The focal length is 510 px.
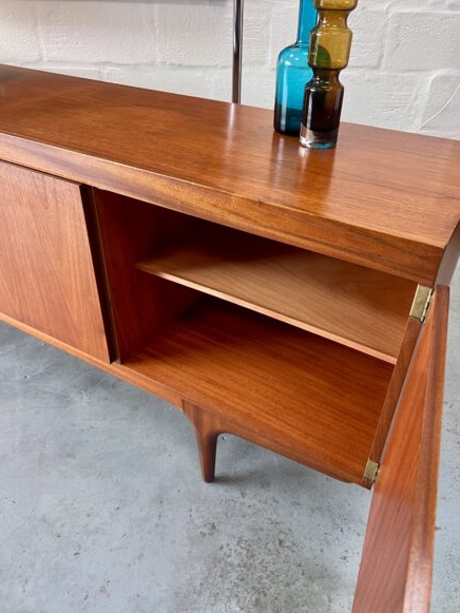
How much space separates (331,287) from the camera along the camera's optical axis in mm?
736

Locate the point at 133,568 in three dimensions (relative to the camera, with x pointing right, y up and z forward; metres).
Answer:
(-0.16, -0.42, 0.82)

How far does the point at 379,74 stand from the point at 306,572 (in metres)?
1.20

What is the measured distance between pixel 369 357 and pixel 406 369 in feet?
0.97

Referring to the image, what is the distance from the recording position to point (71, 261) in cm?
78

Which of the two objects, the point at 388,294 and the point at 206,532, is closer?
the point at 388,294

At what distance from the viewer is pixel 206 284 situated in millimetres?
743

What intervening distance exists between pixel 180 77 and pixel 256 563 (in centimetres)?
130

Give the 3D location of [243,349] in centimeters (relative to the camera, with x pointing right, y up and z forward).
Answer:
(2, -7, 88)

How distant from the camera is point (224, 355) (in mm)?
868

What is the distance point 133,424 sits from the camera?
108 cm

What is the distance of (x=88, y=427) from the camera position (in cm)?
107

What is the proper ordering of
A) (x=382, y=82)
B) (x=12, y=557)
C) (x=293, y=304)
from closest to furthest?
(x=293, y=304)
(x=12, y=557)
(x=382, y=82)

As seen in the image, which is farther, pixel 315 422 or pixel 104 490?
pixel 104 490

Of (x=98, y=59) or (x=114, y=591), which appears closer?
(x=114, y=591)

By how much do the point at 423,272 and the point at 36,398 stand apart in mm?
927

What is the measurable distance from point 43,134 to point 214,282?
33 cm

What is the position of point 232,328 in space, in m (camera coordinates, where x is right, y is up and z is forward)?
(0.00, -0.04, 0.93)

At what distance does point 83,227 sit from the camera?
72 centimetres

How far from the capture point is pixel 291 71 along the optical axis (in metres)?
0.73

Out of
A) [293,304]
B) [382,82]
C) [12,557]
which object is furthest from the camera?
[382,82]

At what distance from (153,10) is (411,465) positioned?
4.80 feet

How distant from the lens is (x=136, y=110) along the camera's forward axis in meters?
0.88
